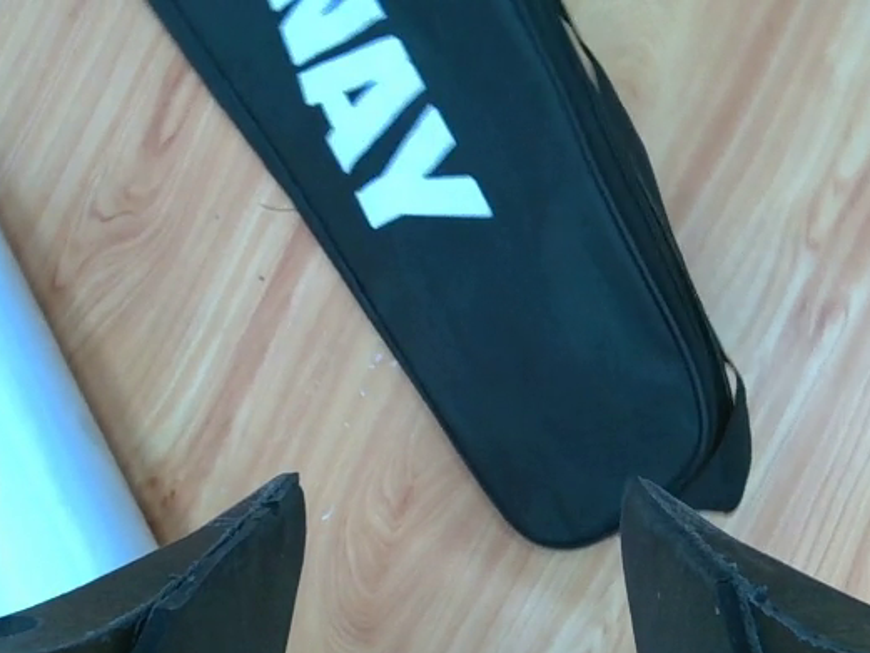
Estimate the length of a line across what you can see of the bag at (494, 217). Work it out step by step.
Real size: about 12.5 cm
Endpoints: (364, 308), (630, 124)
Size in pixels = sqrt((630 - 364)^2 + (308 - 124)^2) = 323 px
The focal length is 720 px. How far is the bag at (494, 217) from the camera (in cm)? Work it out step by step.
Distance = focal length * real size / size in pixels = 720 * 12.5 / 323 = 27.9 cm
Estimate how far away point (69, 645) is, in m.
0.066
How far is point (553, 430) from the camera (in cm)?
25.7
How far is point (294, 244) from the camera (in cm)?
31.8
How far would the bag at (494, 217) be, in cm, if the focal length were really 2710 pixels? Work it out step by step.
Distance = focal length * real size / size in pixels = 2710 * 12.5 / 323 = 104.9 cm
